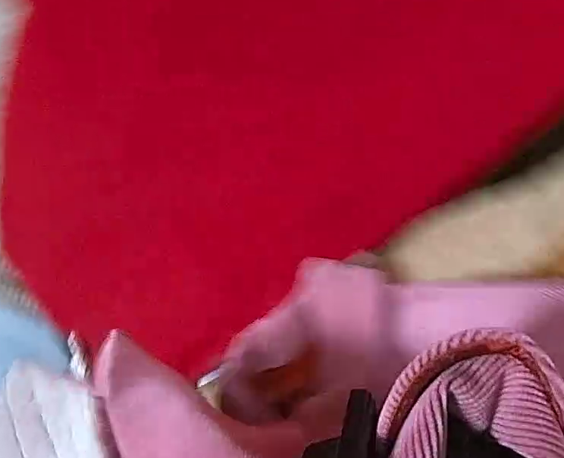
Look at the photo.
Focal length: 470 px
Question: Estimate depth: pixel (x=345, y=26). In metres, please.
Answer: 0.213 metres

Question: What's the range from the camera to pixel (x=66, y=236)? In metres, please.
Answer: 0.591 metres

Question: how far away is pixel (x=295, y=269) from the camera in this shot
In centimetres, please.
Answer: 31.4 centimetres

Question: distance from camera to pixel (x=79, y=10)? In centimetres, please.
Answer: 37.1 centimetres

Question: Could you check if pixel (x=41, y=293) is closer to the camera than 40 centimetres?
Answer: no

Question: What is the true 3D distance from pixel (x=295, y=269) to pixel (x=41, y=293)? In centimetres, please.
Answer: 71.0 centimetres

